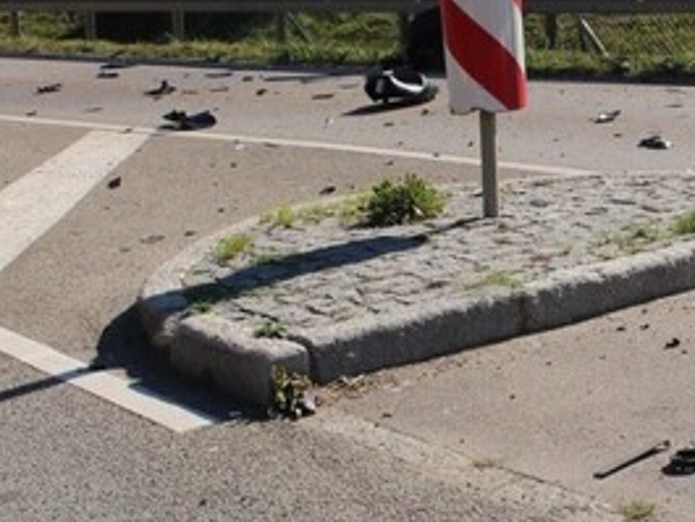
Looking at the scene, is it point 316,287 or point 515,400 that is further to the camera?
point 316,287

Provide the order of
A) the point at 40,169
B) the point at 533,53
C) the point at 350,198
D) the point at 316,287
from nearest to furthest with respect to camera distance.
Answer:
the point at 316,287
the point at 350,198
the point at 40,169
the point at 533,53

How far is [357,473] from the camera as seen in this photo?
5280 millimetres

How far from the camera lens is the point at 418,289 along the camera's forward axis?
22.5 feet

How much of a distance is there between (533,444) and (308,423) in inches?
32.6

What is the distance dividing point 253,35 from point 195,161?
14050mm

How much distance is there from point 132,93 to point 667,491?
13.1 metres

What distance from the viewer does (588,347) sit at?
6.42 metres

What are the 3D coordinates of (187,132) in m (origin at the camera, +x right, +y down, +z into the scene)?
(-1.23, -1.00, 13.76)

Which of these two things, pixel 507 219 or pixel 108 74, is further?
pixel 108 74

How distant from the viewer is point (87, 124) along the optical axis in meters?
14.9

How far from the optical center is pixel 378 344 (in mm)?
6315

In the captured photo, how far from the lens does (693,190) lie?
8.41 m

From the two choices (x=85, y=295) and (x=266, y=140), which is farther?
(x=266, y=140)

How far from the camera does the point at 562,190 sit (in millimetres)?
8847

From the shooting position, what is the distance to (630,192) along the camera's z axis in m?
8.52

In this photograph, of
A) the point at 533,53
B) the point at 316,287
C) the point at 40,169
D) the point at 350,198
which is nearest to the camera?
the point at 316,287

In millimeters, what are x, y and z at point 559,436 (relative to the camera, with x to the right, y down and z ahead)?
(677, 565, 5465)

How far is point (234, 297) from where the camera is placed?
277 inches

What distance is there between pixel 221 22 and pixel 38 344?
2006 cm

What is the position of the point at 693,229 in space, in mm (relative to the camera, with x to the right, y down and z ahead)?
(1504, -139, 7367)

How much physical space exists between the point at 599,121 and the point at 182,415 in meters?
7.14

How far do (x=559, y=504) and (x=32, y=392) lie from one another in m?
2.55
